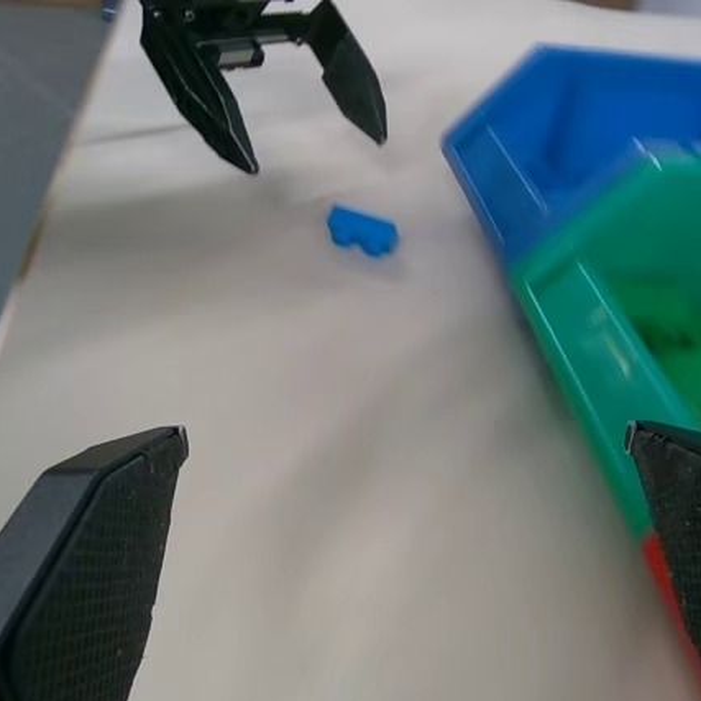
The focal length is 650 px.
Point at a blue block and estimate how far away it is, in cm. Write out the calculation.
Position in the image: (360, 230)
Edge pixels: (327, 221), (397, 244)
Size in pixels = √((397 − 327)² + (244 − 221)²) = 74 px
Real size ≈ 3.3 cm
Depth = focal length × real size / size in pixels = 650 × 3.3 / 74 = 29.0 cm
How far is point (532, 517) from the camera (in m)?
0.20
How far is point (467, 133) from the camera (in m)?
0.32
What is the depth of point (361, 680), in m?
0.16
